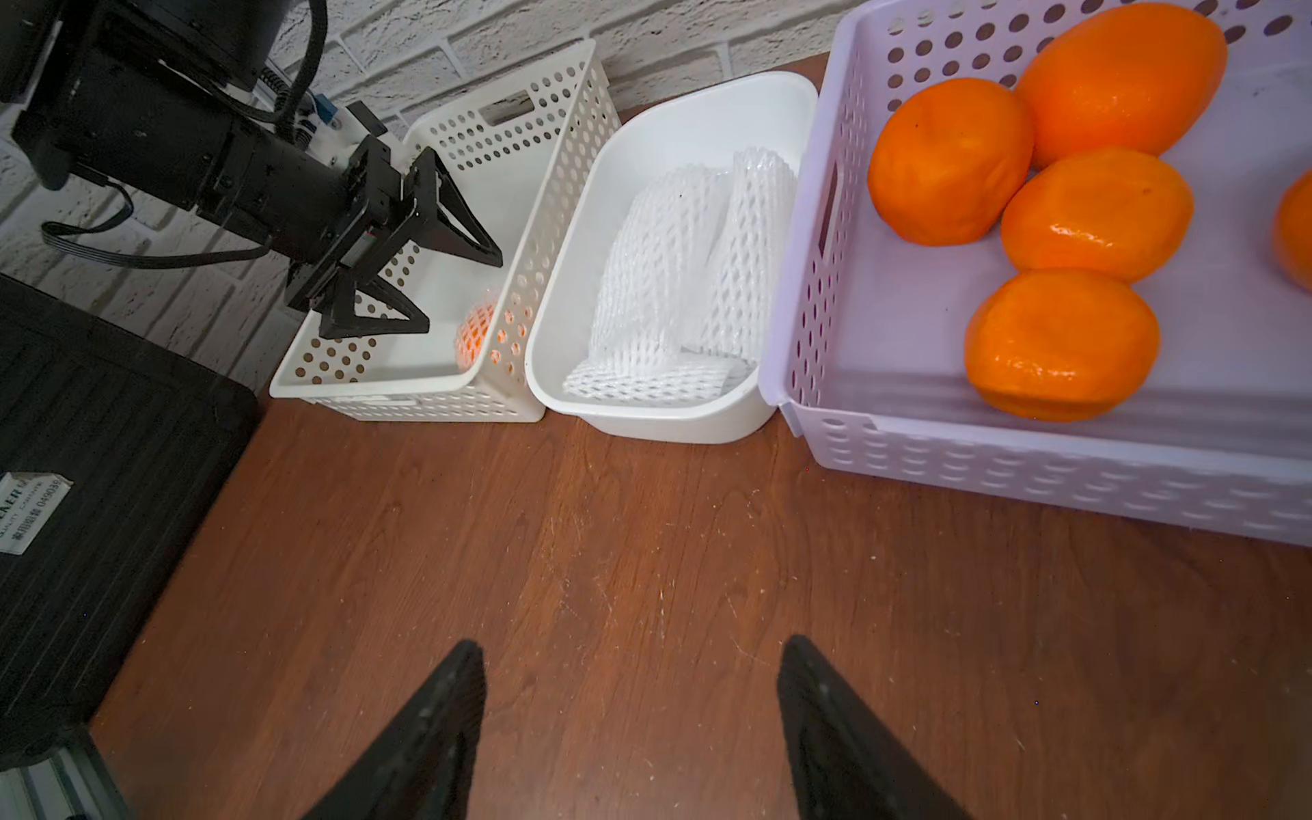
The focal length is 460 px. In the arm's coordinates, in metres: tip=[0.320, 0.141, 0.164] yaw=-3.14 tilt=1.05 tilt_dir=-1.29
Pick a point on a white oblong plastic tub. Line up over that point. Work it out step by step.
White oblong plastic tub: at (758, 109)
Going straight down, the gripper lands at: (779, 680)
Offset right in the picture ~ 0.044 m, after correcting for the viewing angle (in raw pixels, the point is left of the landing spot)
Offset up in the picture ~ 0.328 m
Picture right, in the arm's axes = (cos(yaw), sin(yaw)) = (cos(-3.14), sin(-3.14)) = (-1.000, -0.002)
Picture up, in the arm's axes = (-sin(yaw), cos(yaw)) = (0.002, -1.000)
Move = offset right * picture right + offset up * picture up = 0.044 * (-1.000, -0.002) + 0.328 * (0.002, -1.000) = (-0.043, -0.328) m
Goal = tip + move = (0.320, 0.141) + (-0.043, -0.328) = (0.277, -0.187) m
Distance to move = sqrt((-0.043)**2 + (-0.328)**2) = 0.331 m
Lined up before the move (within 0.02 m)? 0.331 >= 0.02, so no
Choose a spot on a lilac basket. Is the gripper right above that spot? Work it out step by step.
Lilac basket: at (868, 419)
Going straight down, the gripper lands at: (779, 680)
Offset right in the picture ~ 0.058 m
Offset up in the picture ~ 0.077 m
Picture right, in the arm's axes = (cos(yaw), sin(yaw)) = (cos(-3.14), sin(-3.14)) = (-1.000, -0.002)
Picture up, in the arm's axes = (-sin(yaw), cos(yaw)) = (0.002, -1.000)
Move = offset right * picture right + offset up * picture up = 0.058 * (-1.000, -0.002) + 0.077 * (0.002, -1.000) = (-0.058, -0.077) m
Goal = tip + move = (0.320, 0.141) + (-0.058, -0.077) = (0.262, 0.064) m
Distance to move = sqrt((-0.058)**2 + (-0.077)**2) = 0.096 m
Lined up (within 0.02 m)? 0.096 >= 0.02, so no
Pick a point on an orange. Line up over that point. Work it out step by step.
Orange: at (950, 163)
Going straight down, the gripper lands at: (779, 680)
Offset right in the picture ~ 0.122 m
Offset up in the picture ~ 0.201 m
Picture right, in the arm's axes = (cos(yaw), sin(yaw)) = (cos(-3.14), sin(-3.14)) = (-1.000, -0.002)
Picture up, in the arm's axes = (-sin(yaw), cos(yaw)) = (0.002, -1.000)
Move = offset right * picture right + offset up * picture up = 0.122 * (-1.000, -0.002) + 0.201 * (0.002, -1.000) = (-0.122, -0.201) m
Goal = tip + move = (0.320, 0.141) + (-0.122, -0.201) = (0.198, -0.060) m
Distance to move = sqrt((-0.122)**2 + (-0.201)**2) = 0.235 m
Lined up before the move (within 0.02 m)? 0.235 >= 0.02, so no
